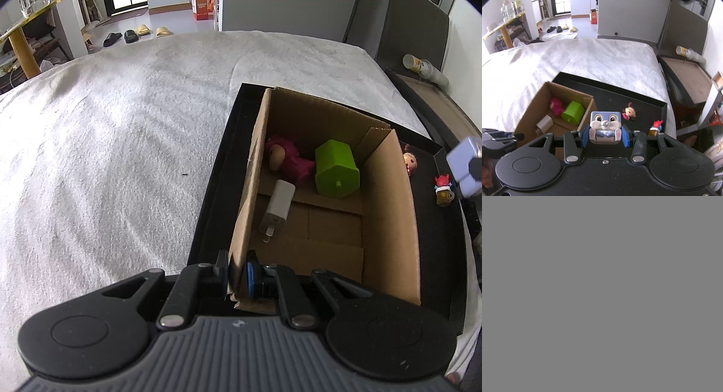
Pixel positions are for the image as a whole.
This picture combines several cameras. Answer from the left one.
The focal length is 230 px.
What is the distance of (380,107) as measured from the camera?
0.347 m

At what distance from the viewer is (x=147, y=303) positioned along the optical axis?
7.2cm

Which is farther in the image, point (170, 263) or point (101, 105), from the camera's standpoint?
point (101, 105)

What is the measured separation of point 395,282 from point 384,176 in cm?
10.7

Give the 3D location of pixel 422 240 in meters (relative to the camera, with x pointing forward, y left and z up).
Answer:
(0.225, -0.260, -0.052)

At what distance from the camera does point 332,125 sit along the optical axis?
208 millimetres

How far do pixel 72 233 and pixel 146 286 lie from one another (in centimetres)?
19.6

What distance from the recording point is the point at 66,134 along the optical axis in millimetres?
269

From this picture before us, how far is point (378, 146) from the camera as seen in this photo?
20.8cm

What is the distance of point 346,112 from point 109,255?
28.7cm

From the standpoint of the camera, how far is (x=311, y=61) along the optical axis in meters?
0.390

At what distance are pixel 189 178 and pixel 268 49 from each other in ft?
1.170

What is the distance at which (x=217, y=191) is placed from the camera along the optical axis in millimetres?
241

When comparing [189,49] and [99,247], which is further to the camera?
[189,49]

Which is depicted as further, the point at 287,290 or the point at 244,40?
the point at 244,40

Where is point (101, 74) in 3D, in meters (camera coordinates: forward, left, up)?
(0.335, 0.265, 0.257)

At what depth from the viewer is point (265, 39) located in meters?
0.408
